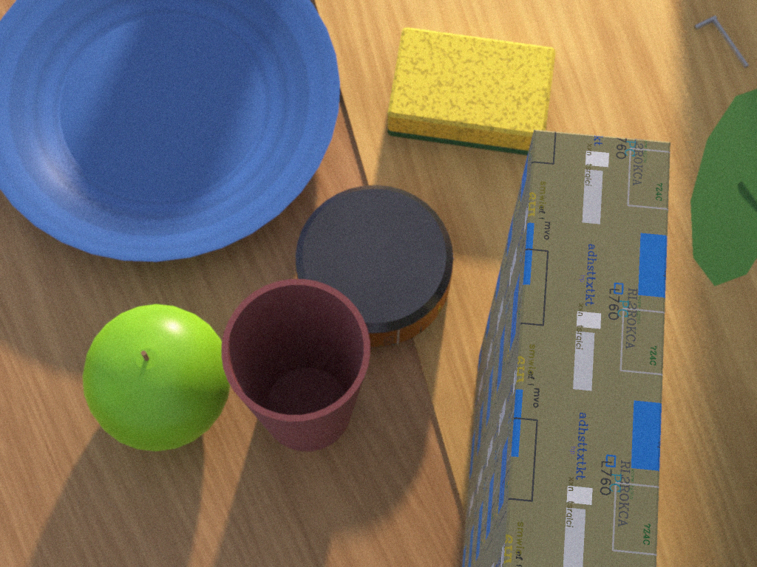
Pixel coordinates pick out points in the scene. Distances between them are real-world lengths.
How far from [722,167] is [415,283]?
0.184m

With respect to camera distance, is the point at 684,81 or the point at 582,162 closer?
the point at 582,162

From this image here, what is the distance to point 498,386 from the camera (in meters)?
0.553

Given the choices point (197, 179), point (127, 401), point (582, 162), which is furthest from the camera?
point (197, 179)

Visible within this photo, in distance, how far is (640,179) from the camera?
1.582 ft

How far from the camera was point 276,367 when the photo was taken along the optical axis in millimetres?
737

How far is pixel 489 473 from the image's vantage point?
0.562 metres

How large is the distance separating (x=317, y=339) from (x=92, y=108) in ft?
0.685

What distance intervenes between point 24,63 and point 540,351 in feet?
1.498

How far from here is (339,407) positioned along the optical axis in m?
0.640

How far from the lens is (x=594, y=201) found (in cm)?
47.9

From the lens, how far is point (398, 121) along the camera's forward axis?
30.75 inches

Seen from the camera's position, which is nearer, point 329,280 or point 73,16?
point 329,280

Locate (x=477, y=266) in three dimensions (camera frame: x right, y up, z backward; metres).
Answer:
(0.056, 0.009, -0.775)

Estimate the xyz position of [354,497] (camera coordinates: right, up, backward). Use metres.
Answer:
(-0.013, -0.114, -0.735)

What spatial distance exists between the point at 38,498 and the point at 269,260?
0.180 m

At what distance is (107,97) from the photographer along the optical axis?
31.83 inches
